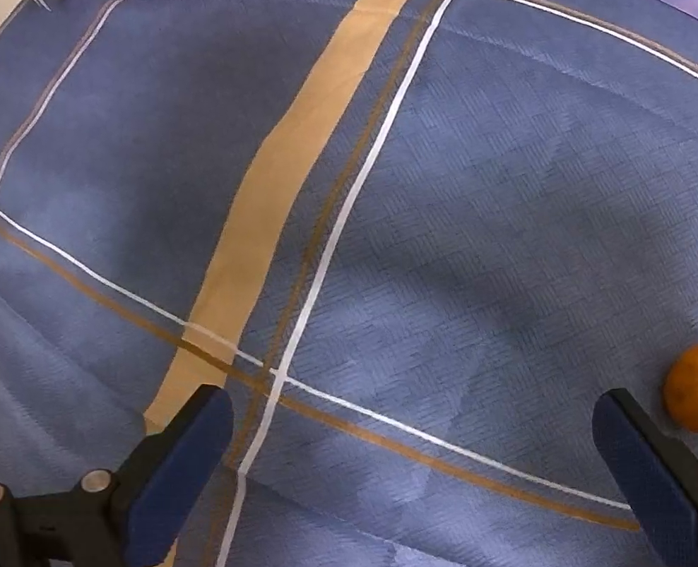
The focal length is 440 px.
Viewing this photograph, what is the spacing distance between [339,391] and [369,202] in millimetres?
73

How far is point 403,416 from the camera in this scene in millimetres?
148

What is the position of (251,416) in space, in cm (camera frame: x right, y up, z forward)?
(-3.7, -5.0, 15.5)

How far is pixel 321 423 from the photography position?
0.498ft

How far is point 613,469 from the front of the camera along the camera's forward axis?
86 mm

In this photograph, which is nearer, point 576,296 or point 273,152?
point 576,296

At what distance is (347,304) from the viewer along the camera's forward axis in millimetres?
161

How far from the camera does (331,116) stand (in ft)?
0.59

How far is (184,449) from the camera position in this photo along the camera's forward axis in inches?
3.36

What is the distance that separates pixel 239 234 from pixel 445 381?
0.10m

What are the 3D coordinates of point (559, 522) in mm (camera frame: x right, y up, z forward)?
(75, -91, 130)

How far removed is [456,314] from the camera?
154 mm

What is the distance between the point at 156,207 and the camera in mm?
183

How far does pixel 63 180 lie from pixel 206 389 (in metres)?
0.18

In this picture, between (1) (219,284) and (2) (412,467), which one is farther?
(1) (219,284)

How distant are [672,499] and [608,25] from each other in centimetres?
23.7

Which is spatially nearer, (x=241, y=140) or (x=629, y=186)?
(x=629, y=186)

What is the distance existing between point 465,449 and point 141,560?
114mm

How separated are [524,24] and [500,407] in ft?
0.62

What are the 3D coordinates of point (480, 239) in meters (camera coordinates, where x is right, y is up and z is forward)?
(0.050, 0.017, 0.159)

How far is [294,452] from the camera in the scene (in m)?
0.15
